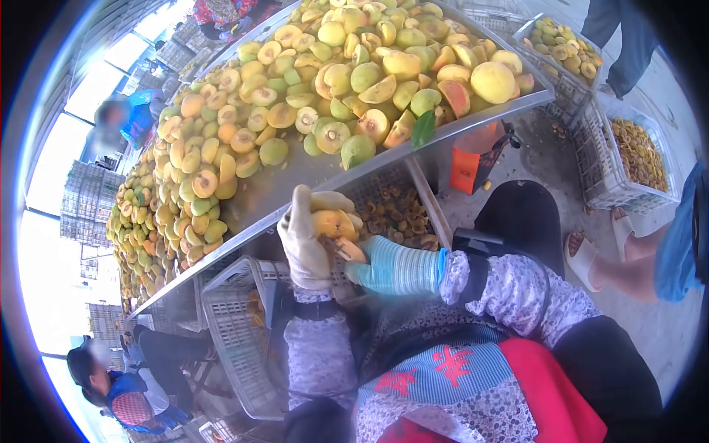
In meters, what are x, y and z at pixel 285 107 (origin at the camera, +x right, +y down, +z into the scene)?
(-0.174, -0.265, 0.426)

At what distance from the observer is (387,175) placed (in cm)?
80.6

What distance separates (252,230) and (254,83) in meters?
0.33

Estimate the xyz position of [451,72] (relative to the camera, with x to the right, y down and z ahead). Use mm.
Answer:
(144, -261, 293)

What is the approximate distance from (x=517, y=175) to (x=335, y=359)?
0.80 metres

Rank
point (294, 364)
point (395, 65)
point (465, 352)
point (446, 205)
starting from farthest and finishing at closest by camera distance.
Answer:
1. point (446, 205)
2. point (395, 65)
3. point (294, 364)
4. point (465, 352)

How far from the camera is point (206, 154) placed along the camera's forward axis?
0.42 meters

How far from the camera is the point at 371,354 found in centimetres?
32.8

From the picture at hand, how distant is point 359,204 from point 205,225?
1.758 ft

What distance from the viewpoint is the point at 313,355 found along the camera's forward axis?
0.883ft

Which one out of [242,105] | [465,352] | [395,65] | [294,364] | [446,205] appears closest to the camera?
[465,352]

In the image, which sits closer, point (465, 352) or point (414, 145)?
point (465, 352)

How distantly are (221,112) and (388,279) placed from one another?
55.5 cm

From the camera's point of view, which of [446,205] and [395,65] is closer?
[395,65]

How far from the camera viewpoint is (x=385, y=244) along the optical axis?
276mm

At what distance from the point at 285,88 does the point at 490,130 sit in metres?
0.60

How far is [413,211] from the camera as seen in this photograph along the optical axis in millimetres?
732

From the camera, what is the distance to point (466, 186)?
68.0 cm

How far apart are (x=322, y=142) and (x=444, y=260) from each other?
0.922 feet

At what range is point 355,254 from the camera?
283mm

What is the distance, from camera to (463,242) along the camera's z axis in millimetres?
269

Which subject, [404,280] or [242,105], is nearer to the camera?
[404,280]

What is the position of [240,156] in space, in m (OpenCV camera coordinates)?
(-0.299, -0.175, 0.468)
